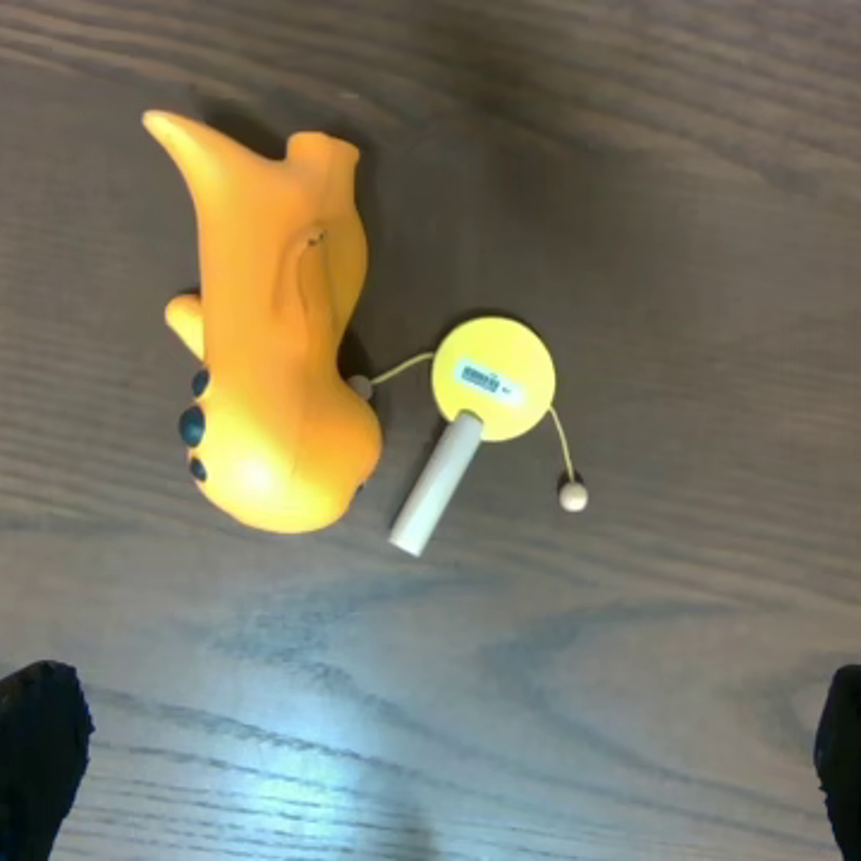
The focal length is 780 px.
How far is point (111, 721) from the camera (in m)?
0.306
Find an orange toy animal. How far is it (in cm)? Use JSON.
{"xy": [278, 426], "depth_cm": 25.2}
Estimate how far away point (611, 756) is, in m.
0.316
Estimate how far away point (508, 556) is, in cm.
31.9
